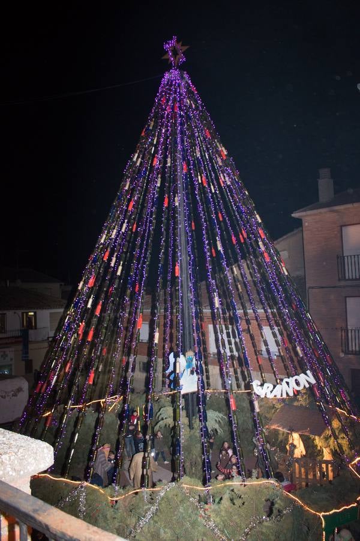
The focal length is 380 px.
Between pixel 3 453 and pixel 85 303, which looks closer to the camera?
pixel 3 453

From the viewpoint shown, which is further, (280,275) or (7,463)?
(280,275)

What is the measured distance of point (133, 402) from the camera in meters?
11.6

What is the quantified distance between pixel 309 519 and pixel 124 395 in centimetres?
536

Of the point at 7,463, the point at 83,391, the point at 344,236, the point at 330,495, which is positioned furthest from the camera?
the point at 344,236

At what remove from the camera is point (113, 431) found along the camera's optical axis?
10680mm

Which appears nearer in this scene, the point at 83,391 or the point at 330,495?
the point at 330,495

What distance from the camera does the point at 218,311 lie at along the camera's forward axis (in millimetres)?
8039

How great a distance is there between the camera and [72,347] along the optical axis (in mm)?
9312

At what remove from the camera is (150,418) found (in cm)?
677

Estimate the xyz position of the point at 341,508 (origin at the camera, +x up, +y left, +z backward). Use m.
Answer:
(-3.97, -2.70, -6.39)

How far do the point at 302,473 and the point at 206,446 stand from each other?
3.68 m

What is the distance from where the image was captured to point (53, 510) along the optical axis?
5.93 ft

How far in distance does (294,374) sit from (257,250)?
3.24 meters

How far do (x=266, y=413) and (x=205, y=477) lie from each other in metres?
6.37

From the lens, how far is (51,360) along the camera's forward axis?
867 centimetres

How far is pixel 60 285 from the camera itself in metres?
37.8

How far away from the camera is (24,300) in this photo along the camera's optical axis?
1032 inches

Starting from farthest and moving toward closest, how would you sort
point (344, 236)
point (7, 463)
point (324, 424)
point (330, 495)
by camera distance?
point (344, 236), point (324, 424), point (330, 495), point (7, 463)

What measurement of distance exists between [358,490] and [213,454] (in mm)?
4723

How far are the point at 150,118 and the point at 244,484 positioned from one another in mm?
7971

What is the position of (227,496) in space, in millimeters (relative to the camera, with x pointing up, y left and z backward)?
(-3345, -708, -5672)

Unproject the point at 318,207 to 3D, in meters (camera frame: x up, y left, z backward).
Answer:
(2.88, -6.32, -17.38)
